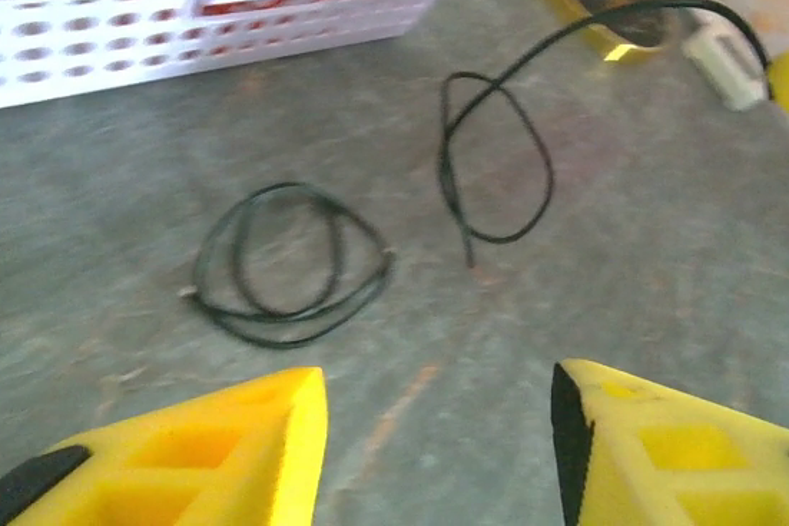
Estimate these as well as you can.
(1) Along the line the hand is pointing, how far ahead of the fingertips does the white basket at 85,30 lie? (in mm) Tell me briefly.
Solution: Approx. 134 mm.
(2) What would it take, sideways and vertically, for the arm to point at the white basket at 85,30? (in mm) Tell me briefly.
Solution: 127 mm left and 34 mm up in the gripper frame.
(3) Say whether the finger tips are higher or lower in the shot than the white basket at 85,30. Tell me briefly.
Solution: In the shot, the finger tips appear lower than the white basket at 85,30.
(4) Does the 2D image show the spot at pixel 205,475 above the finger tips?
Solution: No.
